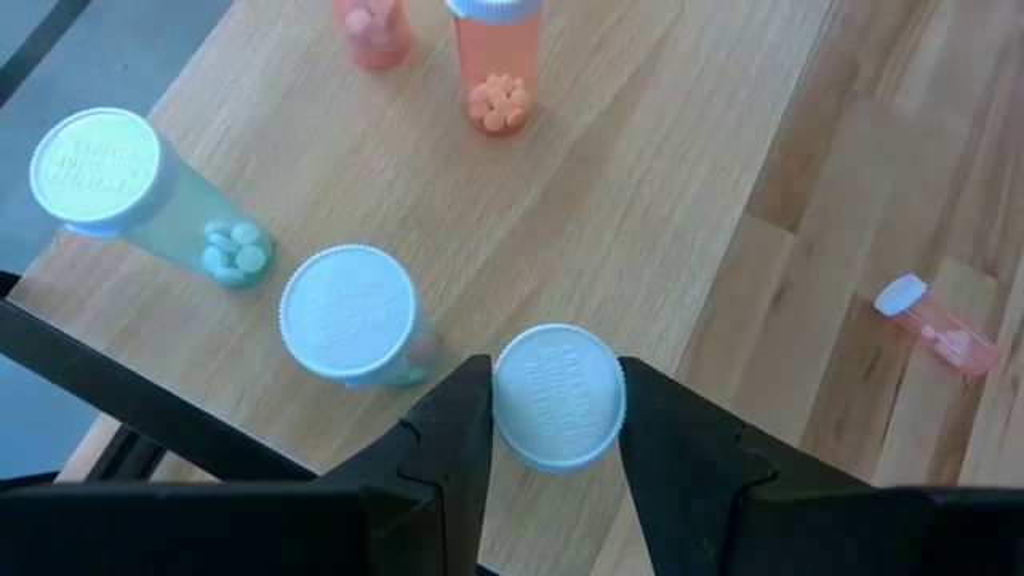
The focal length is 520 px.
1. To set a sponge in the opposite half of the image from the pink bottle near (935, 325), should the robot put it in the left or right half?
left
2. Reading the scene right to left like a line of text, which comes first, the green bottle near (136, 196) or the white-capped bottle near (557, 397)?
the white-capped bottle
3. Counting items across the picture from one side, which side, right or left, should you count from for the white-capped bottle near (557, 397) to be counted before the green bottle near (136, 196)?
right
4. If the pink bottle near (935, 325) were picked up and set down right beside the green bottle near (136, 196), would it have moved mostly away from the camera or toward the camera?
toward the camera
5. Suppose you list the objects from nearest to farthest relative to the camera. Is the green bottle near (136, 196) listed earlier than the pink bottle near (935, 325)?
yes
